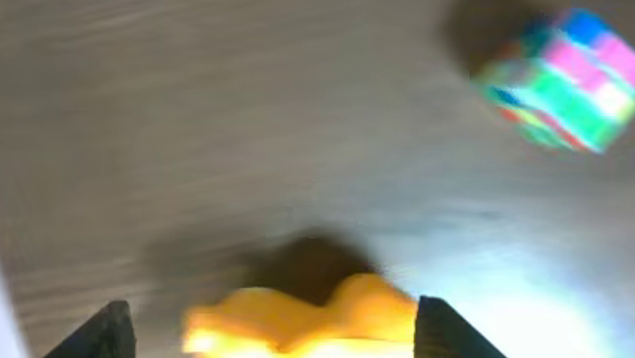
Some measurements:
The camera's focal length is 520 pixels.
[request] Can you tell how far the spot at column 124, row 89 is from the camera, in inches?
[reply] 12.4
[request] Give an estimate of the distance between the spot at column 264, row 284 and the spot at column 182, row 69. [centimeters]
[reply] 15.1
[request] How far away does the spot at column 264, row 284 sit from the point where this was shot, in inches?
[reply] 13.6
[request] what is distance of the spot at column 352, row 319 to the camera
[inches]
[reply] 12.1
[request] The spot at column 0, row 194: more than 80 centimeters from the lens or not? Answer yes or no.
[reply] No.
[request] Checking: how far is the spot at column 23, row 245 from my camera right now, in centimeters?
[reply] 31.8
